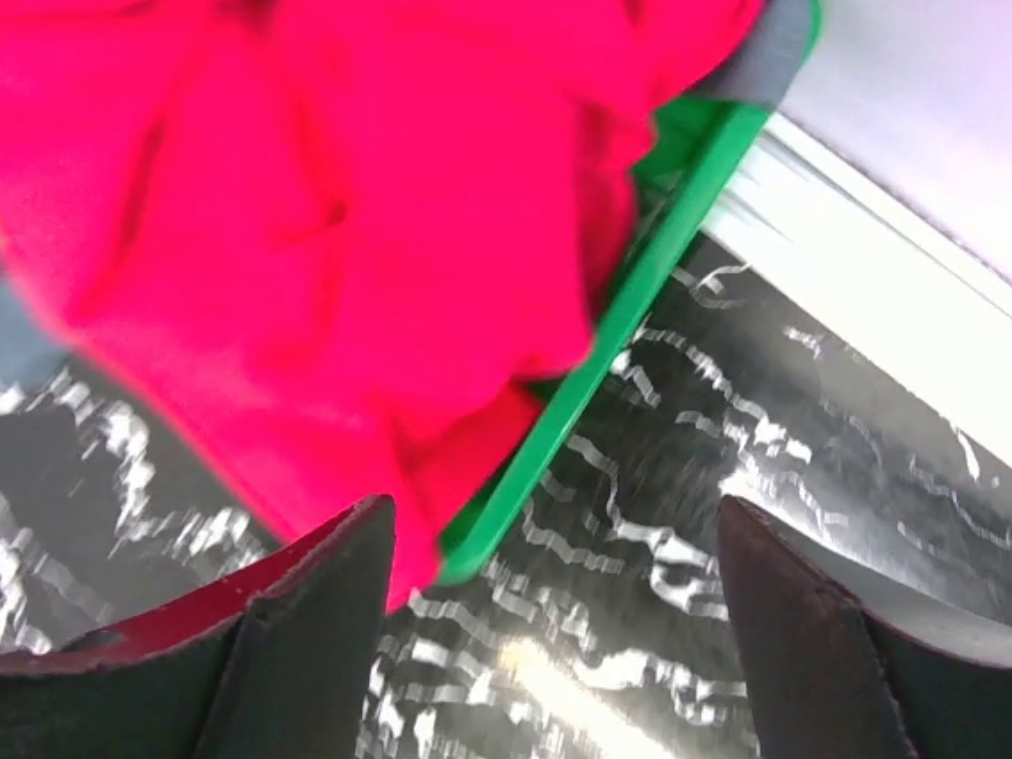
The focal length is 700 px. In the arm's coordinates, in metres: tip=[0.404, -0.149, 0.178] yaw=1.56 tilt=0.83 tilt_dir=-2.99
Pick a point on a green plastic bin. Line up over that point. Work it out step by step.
Green plastic bin: pixel (579, 390)
Spot straight below the gripper: (620, 448)
Offset right in the image ≈ -0.009 m
Offset up in the image ≈ 0.026 m
Image right, in the arm's axes = (cos(yaw), sin(yaw)) = (cos(1.56), sin(1.56)) = (0.011, 1.000)
Image up, in the arm's axes = (-sin(yaw), cos(yaw)) = (-1.000, 0.011)
Move = offset right · image right + offset up · image up = -0.009 · (0.011, 1.000) + 0.026 · (-1.000, 0.011) = (-0.026, -0.009) m
Goal = tip + move = (0.404, -0.149) + (-0.026, -0.009) = (0.378, -0.158) m
Distance to move = √((-0.026)² + (-0.009)²) = 0.028 m
Lined up already (within 0.02 m)? 0.028 ≥ 0.02, so no
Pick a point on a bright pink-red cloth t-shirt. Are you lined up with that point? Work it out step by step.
Bright pink-red cloth t-shirt: pixel (340, 220)
Spot straight below the gripper: (620, 448)
Offset right in the image ≈ -0.080 m
Offset up in the image ≈ 0.080 m
Image right, in the arm's axes = (cos(yaw), sin(yaw)) = (cos(1.56), sin(1.56)) = (0.011, 1.000)
Image up, in the arm's axes = (-sin(yaw), cos(yaw)) = (-1.000, 0.011)
Move = offset right · image right + offset up · image up = -0.080 · (0.011, 1.000) + 0.080 · (-1.000, 0.011) = (-0.081, -0.079) m
Goal = tip + move = (0.404, -0.149) + (-0.081, -0.079) = (0.323, -0.228) m
Distance to move = √((-0.081)² + (-0.079)²) = 0.113 m
Lined up (within 0.02 m)? 0.113 ≥ 0.02, so no
